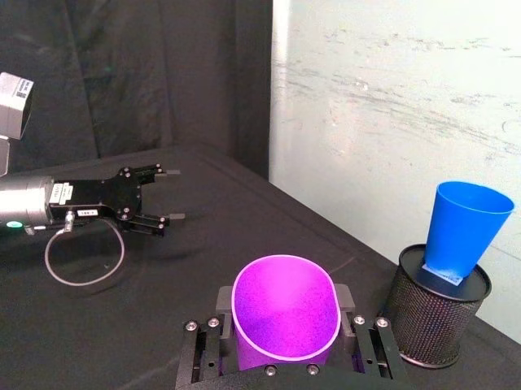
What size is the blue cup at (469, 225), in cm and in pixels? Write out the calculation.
Physical size ≈ 9.3 cm
Endpoints: (459, 277), (478, 185)
Apparent size = √((478 − 459)² + (277 − 185)²) = 94 px
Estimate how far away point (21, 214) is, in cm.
34.6
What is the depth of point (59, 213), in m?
0.36
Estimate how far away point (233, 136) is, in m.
0.95
